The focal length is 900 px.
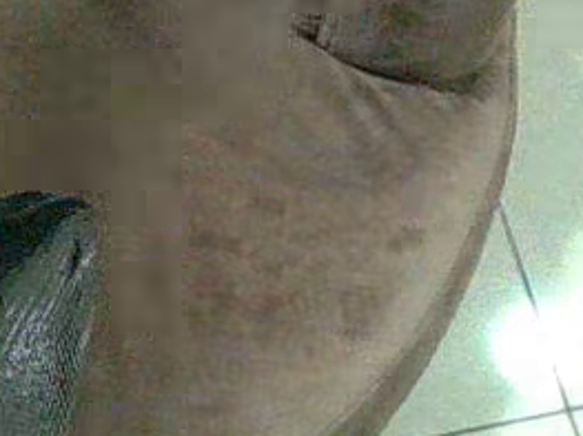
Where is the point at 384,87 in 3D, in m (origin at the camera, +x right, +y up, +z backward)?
(0.047, 0.067, -0.458)

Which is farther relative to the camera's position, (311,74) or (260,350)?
(311,74)

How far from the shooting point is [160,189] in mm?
412

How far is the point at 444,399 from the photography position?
30.25 inches

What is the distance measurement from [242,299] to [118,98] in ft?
0.389

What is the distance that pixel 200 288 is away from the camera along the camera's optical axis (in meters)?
0.394

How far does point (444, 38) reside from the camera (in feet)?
1.338

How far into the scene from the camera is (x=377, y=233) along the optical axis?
1.385 ft

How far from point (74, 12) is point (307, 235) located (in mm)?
171

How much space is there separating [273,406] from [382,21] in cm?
17.8

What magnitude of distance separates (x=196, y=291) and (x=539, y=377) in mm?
464

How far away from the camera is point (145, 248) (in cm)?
39.8

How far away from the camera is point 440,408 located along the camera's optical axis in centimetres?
76.5

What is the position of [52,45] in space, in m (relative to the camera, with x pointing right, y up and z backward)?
(-0.120, 0.086, -0.448)

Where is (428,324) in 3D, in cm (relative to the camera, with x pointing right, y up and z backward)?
(6.3, -4.9, -42.5)

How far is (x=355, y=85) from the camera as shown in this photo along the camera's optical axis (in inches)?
18.01

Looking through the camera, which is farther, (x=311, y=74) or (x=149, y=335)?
(x=311, y=74)

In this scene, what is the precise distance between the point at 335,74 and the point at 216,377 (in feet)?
0.549

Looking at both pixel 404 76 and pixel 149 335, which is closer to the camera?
pixel 149 335

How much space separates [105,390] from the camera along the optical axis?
375 mm
